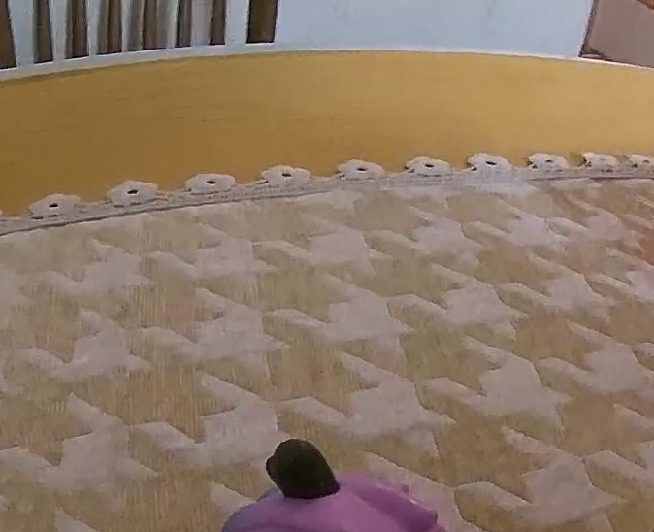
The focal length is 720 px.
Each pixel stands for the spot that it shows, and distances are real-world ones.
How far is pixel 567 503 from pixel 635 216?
0.19 metres

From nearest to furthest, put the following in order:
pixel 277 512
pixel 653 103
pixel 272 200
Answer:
pixel 277 512
pixel 272 200
pixel 653 103

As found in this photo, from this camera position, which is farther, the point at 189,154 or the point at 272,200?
the point at 189,154

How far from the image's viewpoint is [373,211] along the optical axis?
315 mm

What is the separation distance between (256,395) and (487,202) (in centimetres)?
16.2

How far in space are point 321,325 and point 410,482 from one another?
0.07m

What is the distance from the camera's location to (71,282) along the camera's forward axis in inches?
10.29

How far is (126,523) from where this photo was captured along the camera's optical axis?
0.586 feet

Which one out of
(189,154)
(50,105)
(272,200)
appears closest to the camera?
(272,200)

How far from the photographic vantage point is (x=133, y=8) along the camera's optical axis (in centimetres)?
103.1

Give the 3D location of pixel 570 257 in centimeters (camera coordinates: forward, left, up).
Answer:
(30.3, -10.4, 0.6)

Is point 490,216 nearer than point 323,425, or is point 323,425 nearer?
point 323,425

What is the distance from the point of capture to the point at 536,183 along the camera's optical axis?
0.35 m

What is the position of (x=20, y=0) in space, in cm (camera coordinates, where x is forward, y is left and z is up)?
(97.9, 45.0, 42.0)

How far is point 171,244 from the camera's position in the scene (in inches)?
11.22

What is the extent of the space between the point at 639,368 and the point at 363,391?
106mm

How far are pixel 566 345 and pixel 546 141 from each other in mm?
181

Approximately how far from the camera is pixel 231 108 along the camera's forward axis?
1.293 feet

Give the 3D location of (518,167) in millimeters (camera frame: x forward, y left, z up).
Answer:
(367, -98, 53)

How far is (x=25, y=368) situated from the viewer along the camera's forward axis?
0.22 m

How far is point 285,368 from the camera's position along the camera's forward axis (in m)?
0.23

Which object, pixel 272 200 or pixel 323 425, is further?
pixel 272 200

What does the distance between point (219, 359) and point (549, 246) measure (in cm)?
15.7
